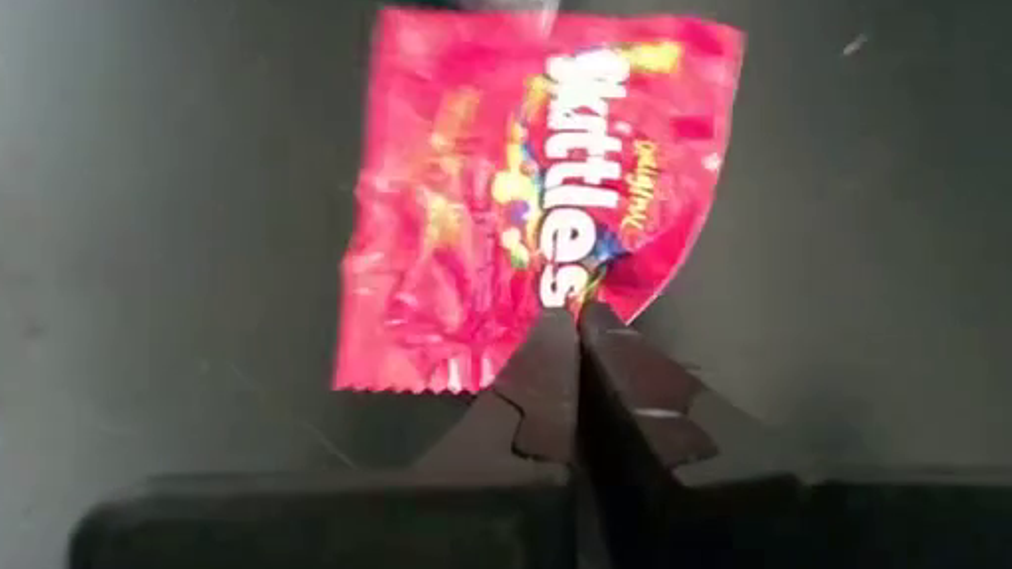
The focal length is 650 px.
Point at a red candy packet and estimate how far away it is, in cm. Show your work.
Position in the image: (547, 137)
Opposite edges: (356, 192), (706, 216)
Size in the image = √((706 − 356)² + (216 − 192)²) = 351 px
Actual size ≈ 7.2 cm
Distance from the camera = focal length × actual size ÷ size in the image = 650 × 7.2 ÷ 351 = 13.3 cm
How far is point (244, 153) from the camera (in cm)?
14.3
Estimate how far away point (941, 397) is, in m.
0.12
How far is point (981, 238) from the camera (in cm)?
12.7
